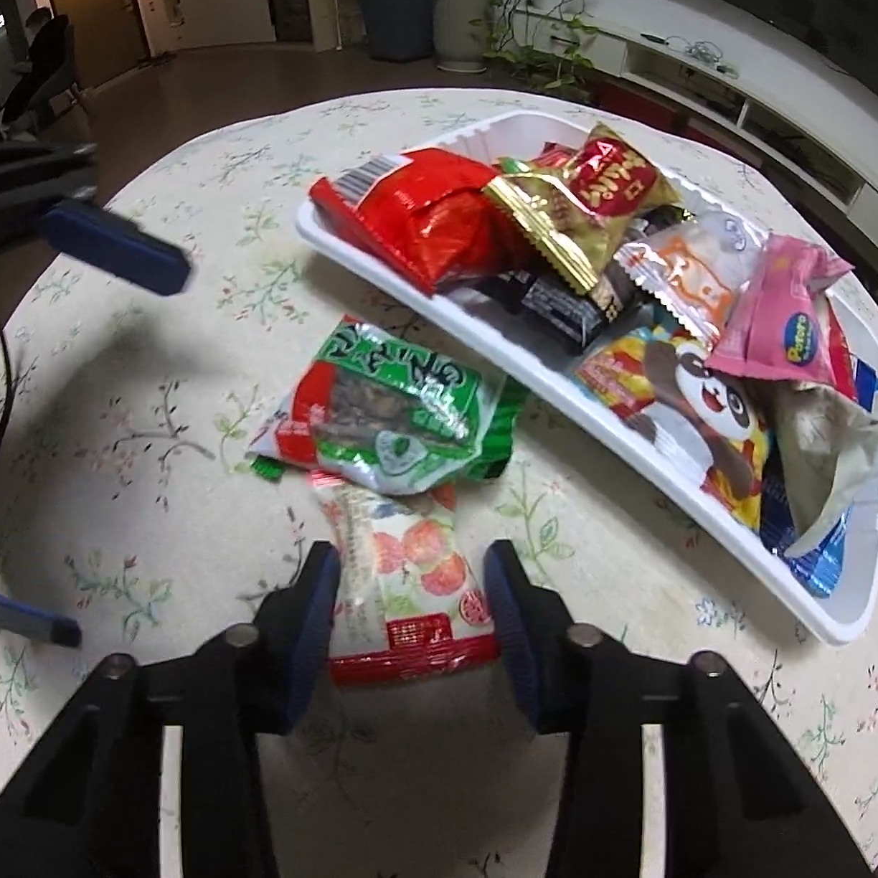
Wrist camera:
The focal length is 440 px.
After mirroring the image horizontally, which of the two has the smaller x coordinate, the long pink pack at pixel (782, 332) or the strawberry packet at pixel (411, 614)? the long pink pack
In image terms, which way, left or right, should the gripper shift to go from the long pink pack at pixel (782, 332) over to the strawberry packet at pixel (411, 614)? left
